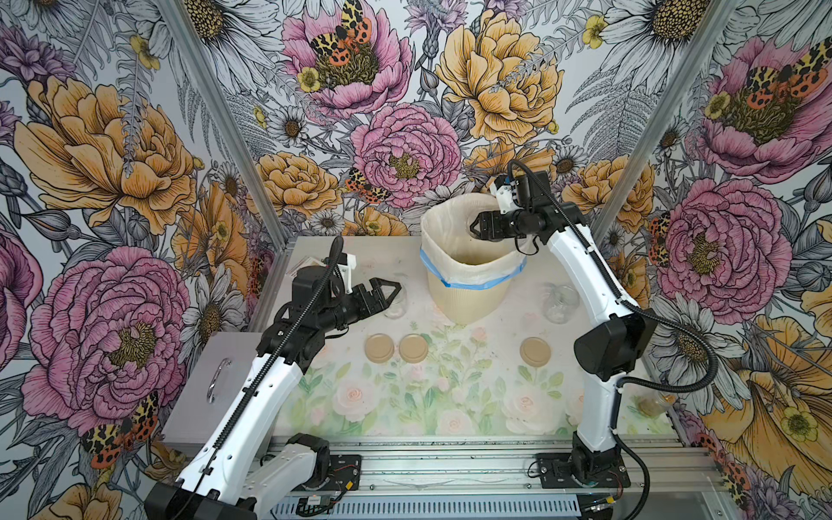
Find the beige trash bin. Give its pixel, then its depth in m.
(466, 310), 1.036 m
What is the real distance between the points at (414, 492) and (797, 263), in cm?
87.7
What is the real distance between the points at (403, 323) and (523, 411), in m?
0.42
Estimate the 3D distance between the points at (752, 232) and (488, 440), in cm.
73.4
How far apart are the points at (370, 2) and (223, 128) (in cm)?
50.9
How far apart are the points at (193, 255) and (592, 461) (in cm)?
99.3
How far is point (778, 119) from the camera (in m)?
0.63
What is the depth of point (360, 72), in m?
0.84
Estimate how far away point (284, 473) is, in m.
0.55
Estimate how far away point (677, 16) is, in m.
0.76
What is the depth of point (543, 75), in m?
0.85
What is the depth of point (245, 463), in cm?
42.3
